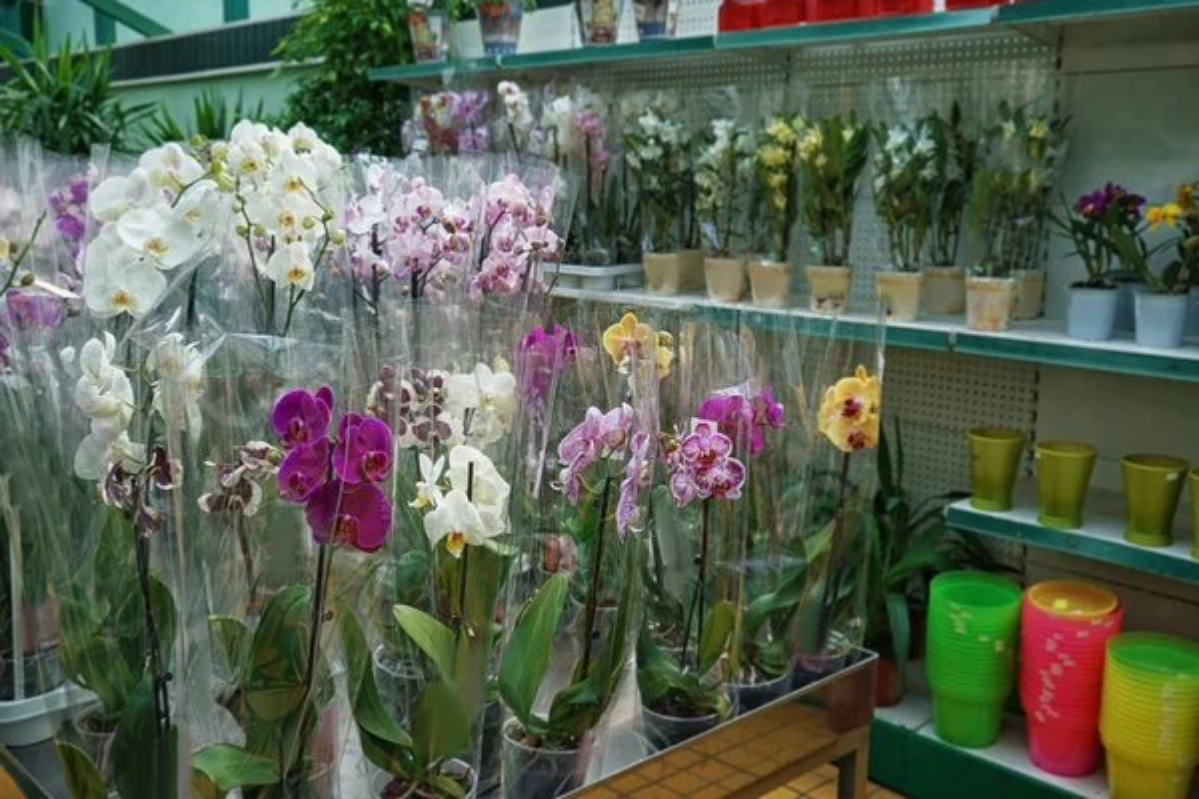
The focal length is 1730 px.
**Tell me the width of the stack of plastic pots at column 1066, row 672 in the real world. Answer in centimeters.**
15.7 cm

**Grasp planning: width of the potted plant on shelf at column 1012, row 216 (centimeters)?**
14.7 cm

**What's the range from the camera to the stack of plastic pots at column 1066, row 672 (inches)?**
129.3 in

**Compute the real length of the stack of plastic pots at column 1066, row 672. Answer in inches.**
14.6 in

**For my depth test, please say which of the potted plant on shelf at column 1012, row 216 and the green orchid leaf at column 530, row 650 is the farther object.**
the potted plant on shelf

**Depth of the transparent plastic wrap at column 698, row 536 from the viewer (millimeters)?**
2047 mm

